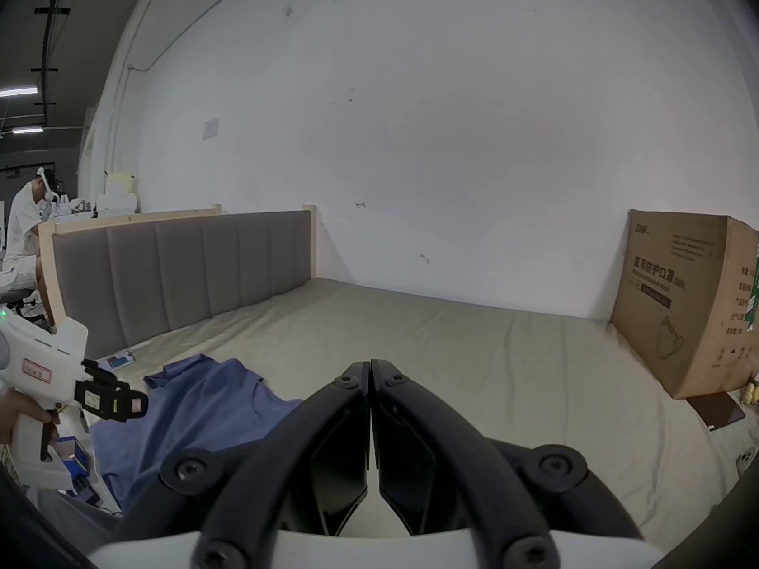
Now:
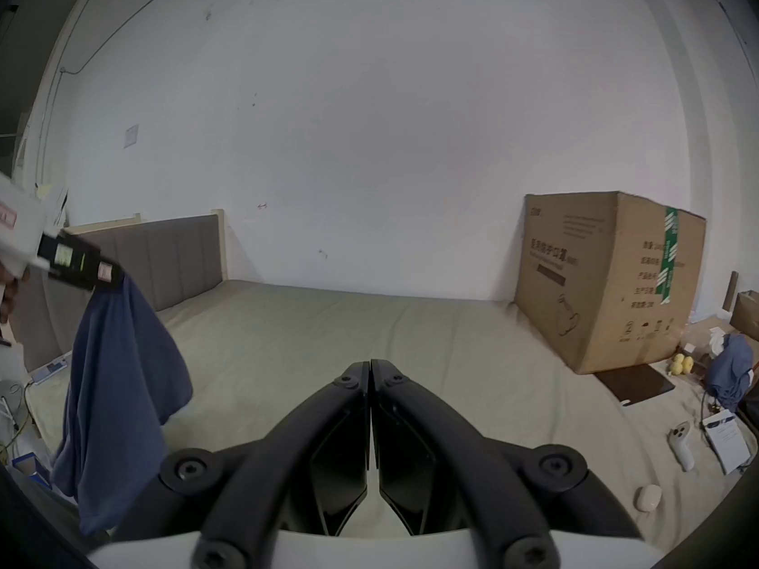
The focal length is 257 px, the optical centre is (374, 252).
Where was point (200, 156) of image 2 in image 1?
[290, 149]
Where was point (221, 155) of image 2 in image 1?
[314, 149]
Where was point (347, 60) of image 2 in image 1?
[450, 57]
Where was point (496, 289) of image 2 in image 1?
[595, 306]
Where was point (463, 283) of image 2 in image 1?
[565, 298]
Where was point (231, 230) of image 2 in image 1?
[324, 227]
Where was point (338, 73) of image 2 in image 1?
[442, 70]
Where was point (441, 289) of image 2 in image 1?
[543, 304]
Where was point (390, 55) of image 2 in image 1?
[495, 54]
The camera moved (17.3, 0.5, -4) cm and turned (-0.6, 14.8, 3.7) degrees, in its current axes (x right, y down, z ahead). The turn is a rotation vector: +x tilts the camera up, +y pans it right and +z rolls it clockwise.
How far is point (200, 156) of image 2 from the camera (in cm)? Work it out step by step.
Match in image 1: (290, 149)
Lens distortion: too large to triangulate
Depth ≈ 120.6 cm
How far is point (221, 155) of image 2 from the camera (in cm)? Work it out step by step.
Match in image 1: (314, 149)
Lens distortion: too large to triangulate
Depth ≈ 118.7 cm
